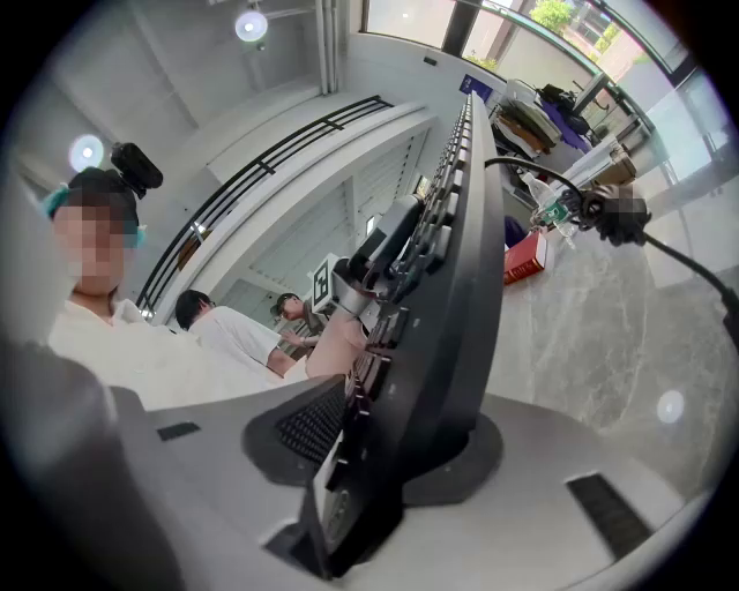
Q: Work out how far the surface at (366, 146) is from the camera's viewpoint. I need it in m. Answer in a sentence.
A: The camera is separated from the surface at (366, 146) by 2.36m.
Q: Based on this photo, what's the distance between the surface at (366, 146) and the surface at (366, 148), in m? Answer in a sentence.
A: The estimated distance from the surface at (366, 148) to the surface at (366, 146) is 0.07m.
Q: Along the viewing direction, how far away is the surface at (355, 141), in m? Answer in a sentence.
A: Looking through the camera, the surface at (355, 141) is about 2.38m away.
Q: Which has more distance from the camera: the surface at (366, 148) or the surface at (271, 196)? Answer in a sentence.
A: Of the surface at (271, 196) and the surface at (366, 148), the one with the larger depth is the surface at (366, 148).
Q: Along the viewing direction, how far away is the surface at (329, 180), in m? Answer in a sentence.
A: In camera coordinates, the surface at (329, 180) has a depth of 2.22m.
